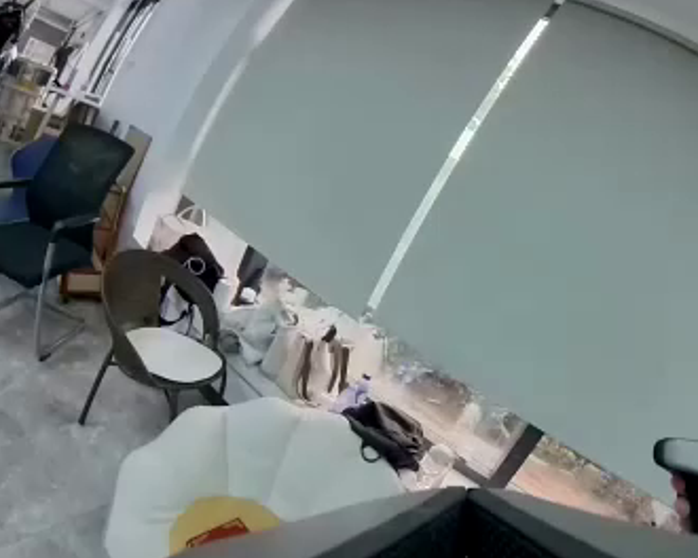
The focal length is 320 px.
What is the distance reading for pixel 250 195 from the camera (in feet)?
6.07

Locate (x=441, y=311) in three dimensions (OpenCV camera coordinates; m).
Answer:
(0.346, 0.121, 1.190)

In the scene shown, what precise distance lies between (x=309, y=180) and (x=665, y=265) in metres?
1.58

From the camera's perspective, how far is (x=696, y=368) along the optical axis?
0.64 meters

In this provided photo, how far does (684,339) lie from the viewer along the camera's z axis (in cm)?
69.1

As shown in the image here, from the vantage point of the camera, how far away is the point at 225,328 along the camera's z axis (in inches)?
56.65

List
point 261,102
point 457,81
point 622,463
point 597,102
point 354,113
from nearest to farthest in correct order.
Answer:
point 622,463
point 597,102
point 457,81
point 354,113
point 261,102

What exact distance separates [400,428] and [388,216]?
858 millimetres

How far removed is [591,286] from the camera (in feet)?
2.97

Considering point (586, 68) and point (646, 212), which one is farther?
point (586, 68)

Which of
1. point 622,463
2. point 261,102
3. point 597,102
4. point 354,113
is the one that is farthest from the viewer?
point 261,102

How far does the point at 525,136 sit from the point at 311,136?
1.03m

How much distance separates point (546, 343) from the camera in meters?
0.96

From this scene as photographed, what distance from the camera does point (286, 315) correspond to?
1432 millimetres

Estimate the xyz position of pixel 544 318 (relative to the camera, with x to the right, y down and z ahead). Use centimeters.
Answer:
(68.0, 12.3, 97.6)

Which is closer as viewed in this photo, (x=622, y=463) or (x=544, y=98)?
(x=622, y=463)

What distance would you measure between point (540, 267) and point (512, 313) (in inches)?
7.95

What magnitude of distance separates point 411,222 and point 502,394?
775mm

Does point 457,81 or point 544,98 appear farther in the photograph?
point 457,81

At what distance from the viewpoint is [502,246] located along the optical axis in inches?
43.23

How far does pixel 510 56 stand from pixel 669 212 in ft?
3.14

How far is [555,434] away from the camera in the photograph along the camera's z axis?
2.903 ft

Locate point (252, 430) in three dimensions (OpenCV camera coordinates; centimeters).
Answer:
(-33.4, 47.0, 100.4)
